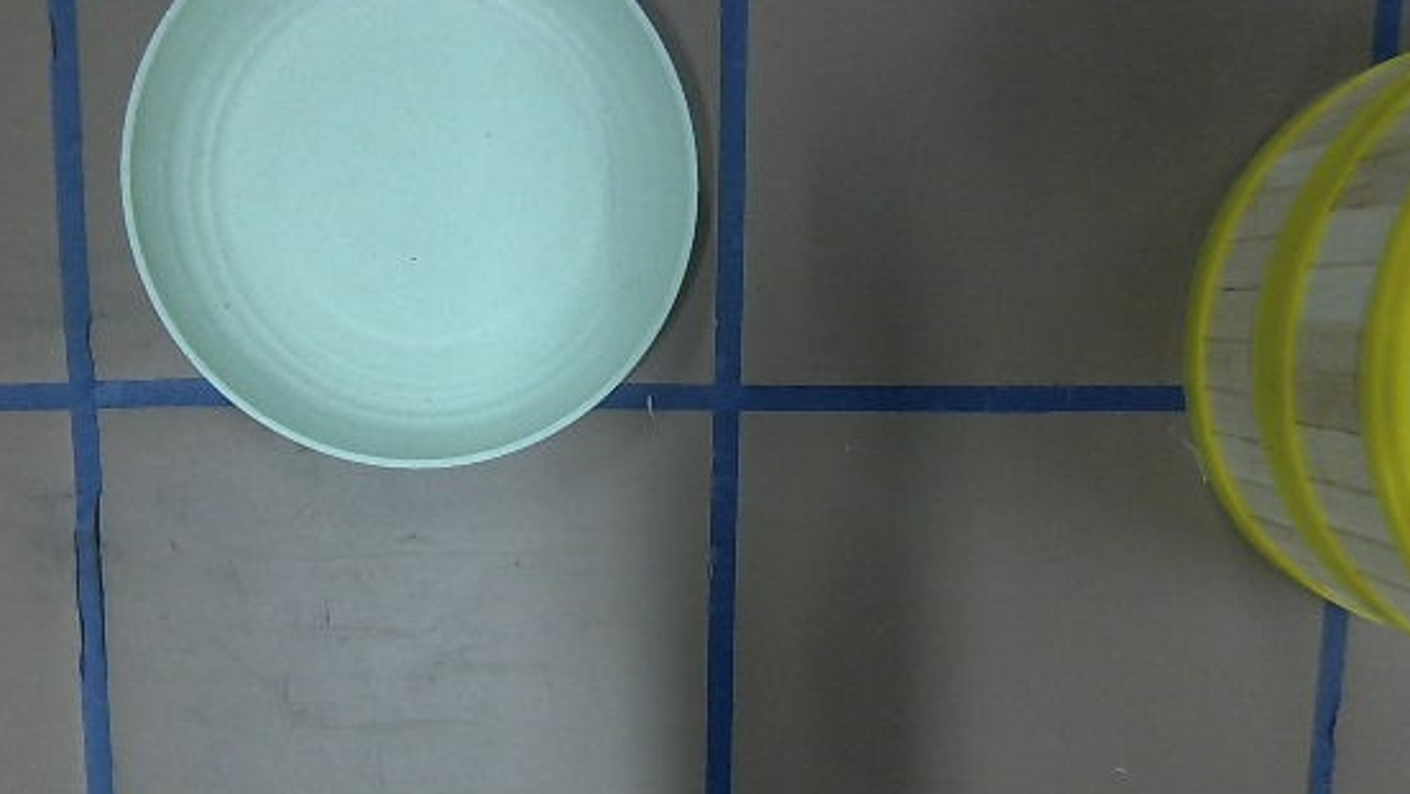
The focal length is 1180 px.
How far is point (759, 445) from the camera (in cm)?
45.4
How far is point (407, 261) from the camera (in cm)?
43.9
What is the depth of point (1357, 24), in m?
0.44
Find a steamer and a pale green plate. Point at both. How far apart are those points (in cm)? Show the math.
Steamer: at (1329, 384), depth ≈ 36.0 cm
Pale green plate: at (412, 169), depth ≈ 43.5 cm
Offset across the image ≈ 30.6 cm
Depth offset = 43.5 - 36.0 = 7.5 cm
Total distance = √(offset across the image² + depth offset²) = √(30.6² + 7.5²) = 31.5 cm
